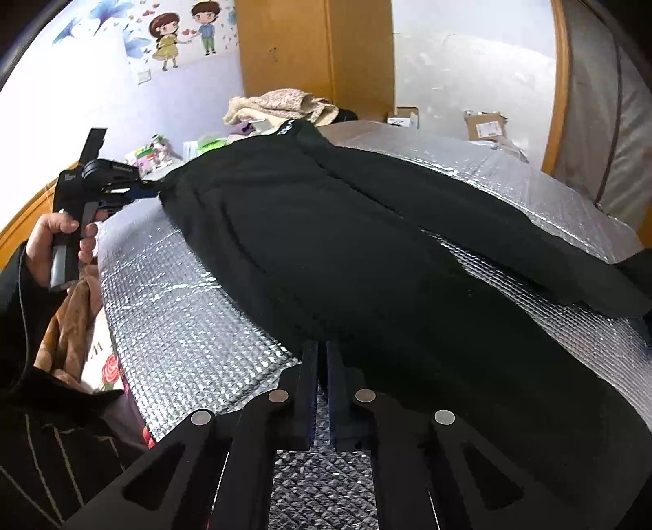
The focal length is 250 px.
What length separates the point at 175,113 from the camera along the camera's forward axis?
112.1 centimetres

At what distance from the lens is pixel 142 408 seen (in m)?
0.115

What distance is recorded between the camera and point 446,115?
1101mm

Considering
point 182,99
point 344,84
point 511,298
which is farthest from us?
point 182,99

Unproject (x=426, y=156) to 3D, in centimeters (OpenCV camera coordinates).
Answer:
(17.5, -21.2, 37.2)

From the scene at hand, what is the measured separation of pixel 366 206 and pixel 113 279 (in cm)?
28.9

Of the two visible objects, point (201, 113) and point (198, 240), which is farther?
point (201, 113)

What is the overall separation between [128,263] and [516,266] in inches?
15.81

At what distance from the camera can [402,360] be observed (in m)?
0.127

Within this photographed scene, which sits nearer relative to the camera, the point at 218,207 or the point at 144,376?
the point at 144,376

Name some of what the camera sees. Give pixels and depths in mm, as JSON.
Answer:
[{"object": "black garment", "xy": [326, 228], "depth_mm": 206}, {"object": "silver quilted foil mat", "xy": [171, 310], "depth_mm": 177}]

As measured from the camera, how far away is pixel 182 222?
0.260m

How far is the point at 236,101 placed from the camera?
926mm

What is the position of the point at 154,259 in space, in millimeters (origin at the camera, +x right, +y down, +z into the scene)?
(-185, -22, 230)

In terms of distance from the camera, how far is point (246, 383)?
132 mm

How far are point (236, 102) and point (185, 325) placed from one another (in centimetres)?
120.0

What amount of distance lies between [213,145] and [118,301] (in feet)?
3.349

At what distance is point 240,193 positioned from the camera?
269 mm
